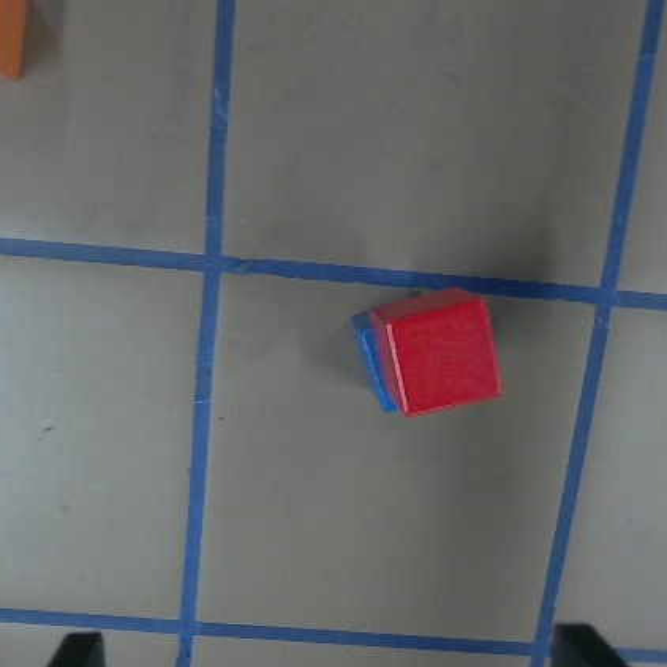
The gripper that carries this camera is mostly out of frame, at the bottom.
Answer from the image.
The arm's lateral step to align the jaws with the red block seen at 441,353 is 71 mm right.
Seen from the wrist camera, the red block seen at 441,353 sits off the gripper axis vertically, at 48 mm up.
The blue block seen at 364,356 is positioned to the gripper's right.
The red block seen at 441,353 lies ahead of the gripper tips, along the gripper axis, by 201 mm.
